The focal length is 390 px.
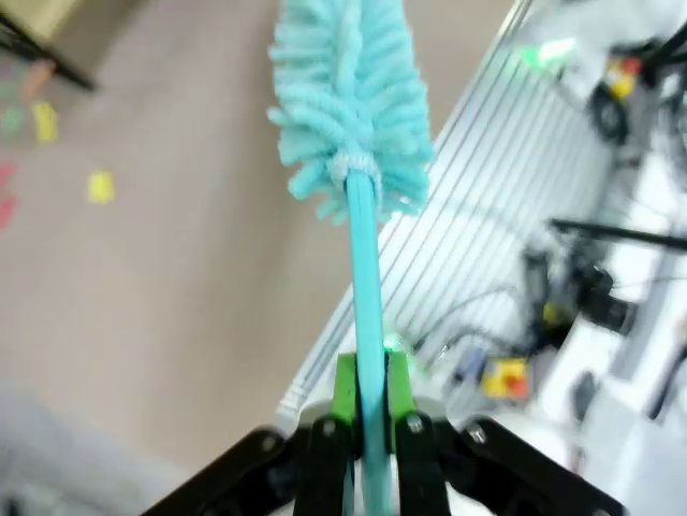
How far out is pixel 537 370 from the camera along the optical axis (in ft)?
2.50

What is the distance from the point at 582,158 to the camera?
29.70 inches

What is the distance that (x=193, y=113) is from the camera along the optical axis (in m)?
0.38

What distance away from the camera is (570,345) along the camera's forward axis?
28.18 inches

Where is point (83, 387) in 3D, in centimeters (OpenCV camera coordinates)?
(-34.2, 14.4, 39.9)

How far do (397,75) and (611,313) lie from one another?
713 mm

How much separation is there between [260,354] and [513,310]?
53.4 cm

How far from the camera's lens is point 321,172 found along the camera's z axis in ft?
0.50

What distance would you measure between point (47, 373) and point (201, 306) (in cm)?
23.8

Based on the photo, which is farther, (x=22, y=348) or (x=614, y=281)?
(x=614, y=281)

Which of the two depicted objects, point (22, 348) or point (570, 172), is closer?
point (22, 348)

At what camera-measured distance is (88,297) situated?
1.261ft

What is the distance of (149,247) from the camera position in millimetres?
399

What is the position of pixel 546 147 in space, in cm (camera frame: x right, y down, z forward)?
(41.0, -26.5, 71.5)

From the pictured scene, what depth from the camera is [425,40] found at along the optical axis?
0.45m

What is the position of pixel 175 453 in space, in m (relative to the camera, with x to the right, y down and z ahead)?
(-0.240, 0.244, 0.455)

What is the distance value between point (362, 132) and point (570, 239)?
75.5cm

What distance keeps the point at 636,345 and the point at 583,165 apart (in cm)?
42.8

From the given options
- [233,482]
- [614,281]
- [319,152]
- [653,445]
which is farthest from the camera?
[614,281]

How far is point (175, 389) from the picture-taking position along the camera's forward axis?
17.32 inches

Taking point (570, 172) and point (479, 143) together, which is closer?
point (479, 143)

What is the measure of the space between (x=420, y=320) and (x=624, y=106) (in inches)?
29.68

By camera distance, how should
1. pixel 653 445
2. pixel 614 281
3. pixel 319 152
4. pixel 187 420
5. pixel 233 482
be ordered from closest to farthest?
pixel 233 482, pixel 319 152, pixel 187 420, pixel 653 445, pixel 614 281
